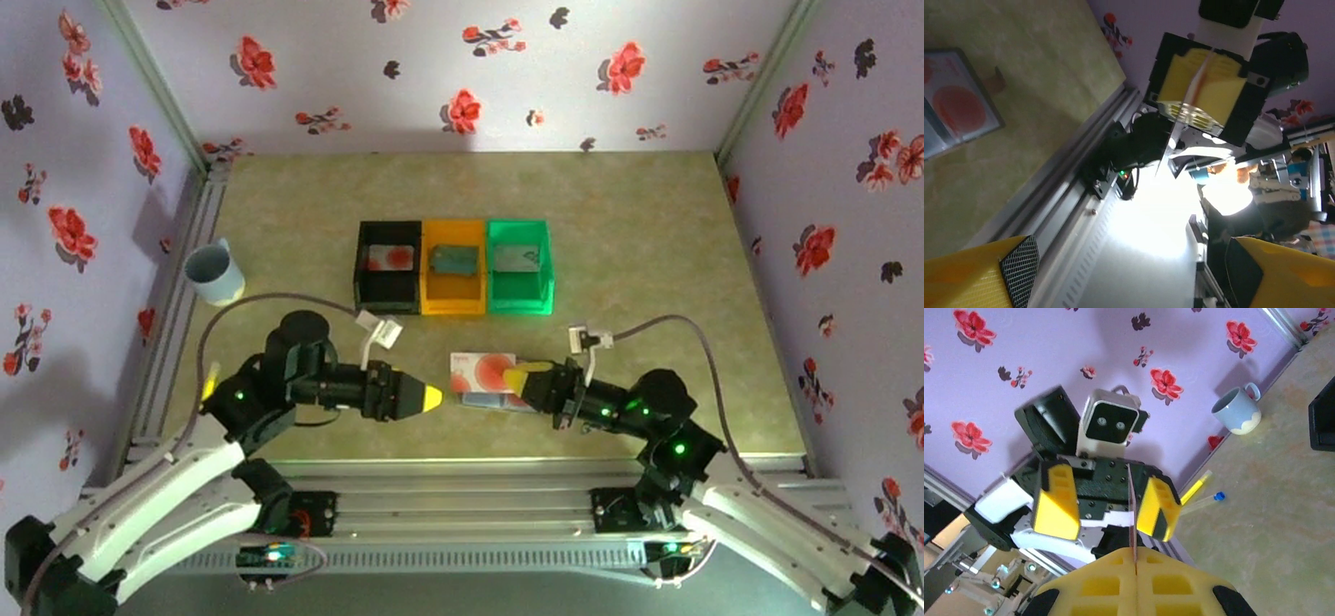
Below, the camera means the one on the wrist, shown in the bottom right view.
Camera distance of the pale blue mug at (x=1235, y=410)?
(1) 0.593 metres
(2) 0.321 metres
1
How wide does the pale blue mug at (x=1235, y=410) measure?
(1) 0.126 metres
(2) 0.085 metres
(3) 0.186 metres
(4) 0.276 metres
1
